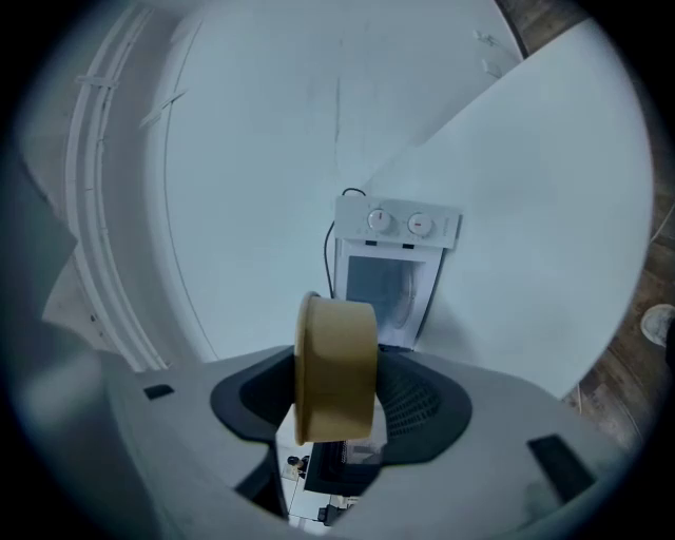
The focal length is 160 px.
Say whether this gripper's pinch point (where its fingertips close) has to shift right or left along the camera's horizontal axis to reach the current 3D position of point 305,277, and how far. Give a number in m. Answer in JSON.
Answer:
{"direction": "left", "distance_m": 0.165}

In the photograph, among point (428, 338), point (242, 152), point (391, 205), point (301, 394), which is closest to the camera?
point (301, 394)

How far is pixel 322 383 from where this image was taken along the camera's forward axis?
0.09 m

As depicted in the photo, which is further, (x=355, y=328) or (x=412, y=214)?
(x=412, y=214)

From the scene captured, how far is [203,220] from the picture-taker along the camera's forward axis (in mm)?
786

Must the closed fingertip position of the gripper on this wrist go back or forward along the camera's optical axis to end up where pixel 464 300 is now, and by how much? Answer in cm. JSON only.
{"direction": "forward", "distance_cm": 17.6}

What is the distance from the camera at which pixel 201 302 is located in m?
1.05

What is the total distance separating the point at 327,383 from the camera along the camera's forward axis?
9.1 centimetres

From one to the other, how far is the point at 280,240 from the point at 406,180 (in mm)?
636

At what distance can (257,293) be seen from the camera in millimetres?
914

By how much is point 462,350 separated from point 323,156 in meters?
0.79

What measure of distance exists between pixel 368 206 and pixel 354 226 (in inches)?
1.96

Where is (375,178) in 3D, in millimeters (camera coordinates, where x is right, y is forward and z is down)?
(151, 583, -363)

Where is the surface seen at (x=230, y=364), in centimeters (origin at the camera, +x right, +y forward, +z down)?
(-5.4, 6.4, 4.8)

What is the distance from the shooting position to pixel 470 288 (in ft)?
0.88

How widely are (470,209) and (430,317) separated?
30.8cm

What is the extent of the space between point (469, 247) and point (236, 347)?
167.0cm

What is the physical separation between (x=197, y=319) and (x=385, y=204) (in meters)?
1.74

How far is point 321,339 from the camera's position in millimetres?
98

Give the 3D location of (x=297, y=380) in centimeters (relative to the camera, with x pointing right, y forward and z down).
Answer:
(-2.6, 8.9, 7.2)

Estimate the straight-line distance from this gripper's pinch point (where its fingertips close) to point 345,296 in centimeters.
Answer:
34.0

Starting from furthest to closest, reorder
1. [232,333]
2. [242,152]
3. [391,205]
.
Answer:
[232,333]
[242,152]
[391,205]

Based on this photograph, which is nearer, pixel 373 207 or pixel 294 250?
pixel 373 207

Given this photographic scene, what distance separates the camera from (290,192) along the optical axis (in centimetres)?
66.3

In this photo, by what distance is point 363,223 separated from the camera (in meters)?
0.32

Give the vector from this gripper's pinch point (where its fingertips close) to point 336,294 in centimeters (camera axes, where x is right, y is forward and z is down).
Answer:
(0.3, 33.2, 1.9)

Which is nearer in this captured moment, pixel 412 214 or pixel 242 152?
pixel 412 214
